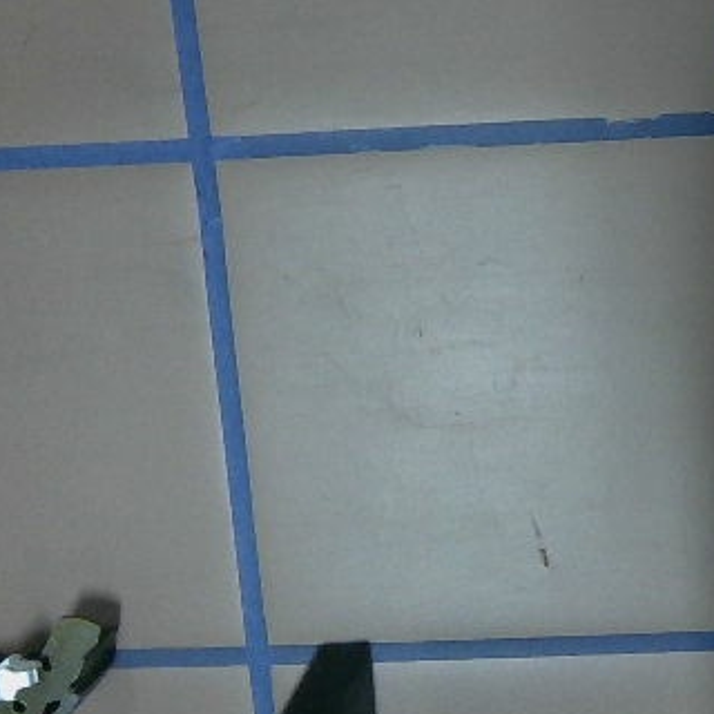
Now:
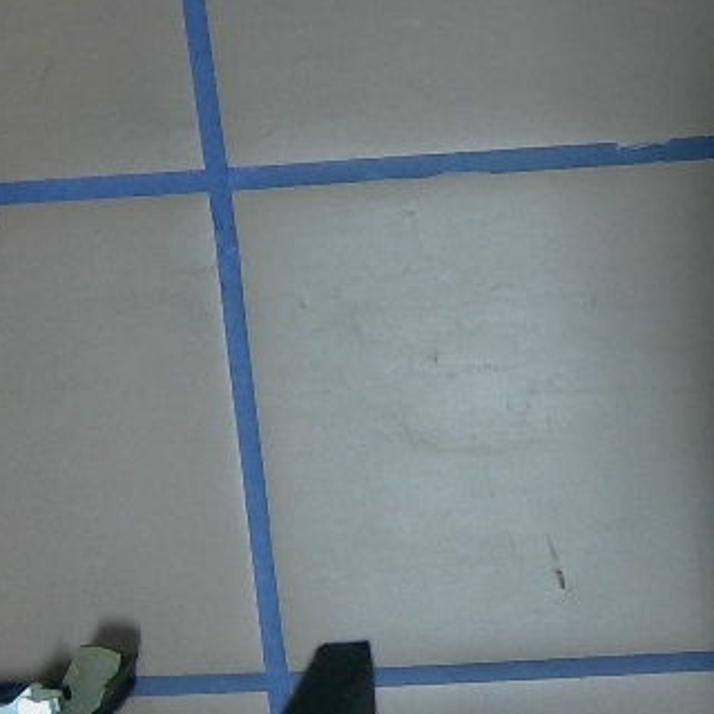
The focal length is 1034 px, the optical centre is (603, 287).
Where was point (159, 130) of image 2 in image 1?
[142, 98]
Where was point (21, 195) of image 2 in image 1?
[2, 161]
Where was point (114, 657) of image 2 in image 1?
[94, 628]
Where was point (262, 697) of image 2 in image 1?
[243, 671]
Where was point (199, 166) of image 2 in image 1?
[182, 135]
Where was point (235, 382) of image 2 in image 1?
[218, 355]
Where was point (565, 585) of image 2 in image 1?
[549, 564]
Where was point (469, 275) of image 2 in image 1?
[455, 250]
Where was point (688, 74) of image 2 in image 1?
[679, 49]
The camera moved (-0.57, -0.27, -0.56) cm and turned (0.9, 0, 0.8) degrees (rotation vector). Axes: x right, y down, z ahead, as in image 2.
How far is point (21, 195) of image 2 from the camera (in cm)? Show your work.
In image 1: (2, 161)
Lens distortion: small
With the camera's turn undone = (2, 161) rotated by (-0.9, 0, -0.8) degrees = (1, 186)
Disparity in x = 1 - 21 = -20 px
Pixels from centre = 1 - 603 = -602 px
Depth = (focal length · move right - pixels from centre · move ahead) / disparity = (1034 · (-0.57) - (-602) · (-0.56)) / (-20) = (-589.38 - 337.12) / (-20) = -926.5 / (-20) = 46.3 cm
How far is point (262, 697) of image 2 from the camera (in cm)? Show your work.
In image 1: (243, 671)
Lens distortion: small
With the camera's turn undone = (243, 671) rotated by (-0.9, 0, -0.8) degrees = (246, 695)
Disparity in x = 246 - 262 = -16 px
Pixels from centre = 246 - 603 = -357 px
Depth = (focal length · move right - pixels from centre · move ahead) / disparity = (1034 · (-0.57) - (-357) · (-0.56)) / (-16) = (-589.38 - 199.92) / (-16) = -789.3 / (-16) = 49.3 cm
